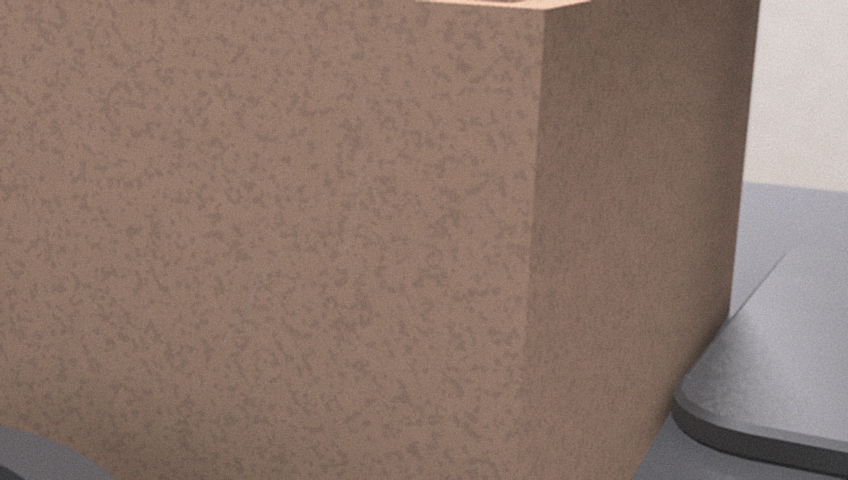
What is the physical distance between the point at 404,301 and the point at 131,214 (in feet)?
0.180

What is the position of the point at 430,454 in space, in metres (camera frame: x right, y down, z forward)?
(0.001, 0.037, 0.233)

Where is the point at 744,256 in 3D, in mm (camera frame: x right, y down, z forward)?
(132, 7, 555)

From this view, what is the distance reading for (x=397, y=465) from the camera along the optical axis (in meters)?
0.236

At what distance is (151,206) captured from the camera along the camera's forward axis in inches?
9.58

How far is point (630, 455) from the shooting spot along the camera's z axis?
1.074ft

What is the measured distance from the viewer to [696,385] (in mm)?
370

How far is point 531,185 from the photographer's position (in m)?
0.216

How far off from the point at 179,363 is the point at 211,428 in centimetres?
1.3

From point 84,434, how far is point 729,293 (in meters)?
0.270

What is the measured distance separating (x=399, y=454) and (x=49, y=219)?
0.261ft

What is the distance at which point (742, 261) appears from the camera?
547mm

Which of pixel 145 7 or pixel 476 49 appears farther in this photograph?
pixel 145 7

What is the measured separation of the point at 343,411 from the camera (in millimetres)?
238

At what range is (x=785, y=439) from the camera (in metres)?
0.339

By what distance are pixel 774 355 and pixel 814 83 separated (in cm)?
329.9

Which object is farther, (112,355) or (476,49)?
(112,355)

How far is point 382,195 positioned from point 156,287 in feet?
0.162

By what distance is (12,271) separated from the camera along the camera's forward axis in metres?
0.258

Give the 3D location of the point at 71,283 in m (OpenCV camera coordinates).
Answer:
(-0.066, 0.008, 0.254)
